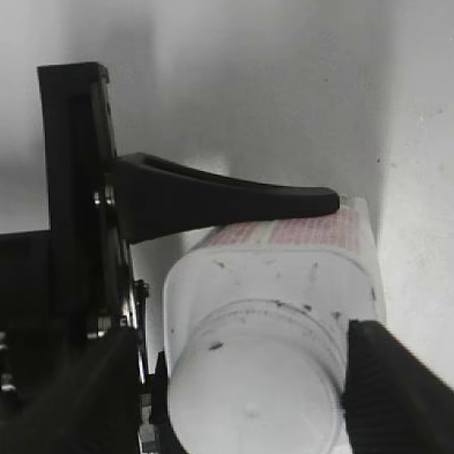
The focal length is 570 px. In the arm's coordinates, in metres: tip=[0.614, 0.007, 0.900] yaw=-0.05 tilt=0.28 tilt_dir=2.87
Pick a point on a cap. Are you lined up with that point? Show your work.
Cap: pixel (251, 410)
Spot straight below the gripper: (243, 365)
Gap right in the picture ≈ 0.003 m
Gap up in the picture ≈ -0.008 m
Picture right, in the arm's axes = (cos(yaw), sin(yaw)) = (cos(-0.05), sin(-0.05)) = (0.999, -0.050)
Picture up, in the arm's axes = (-sin(yaw), cos(yaw)) = (0.050, 0.999)
Move = gap right × picture right + gap up × picture up = 0.003 × (0.999, -0.050) + (-0.008) × (0.050, 0.999) = (0.003, -0.008) m
Goal = tip + move = (0.614, 0.007) + (0.003, -0.008) = (0.617, -0.001) m
Length of the move = √(0.003² + (-0.008)²) = 0.009 m
Lined up (within 0.02 m)? 0.009 < 0.02, so yes
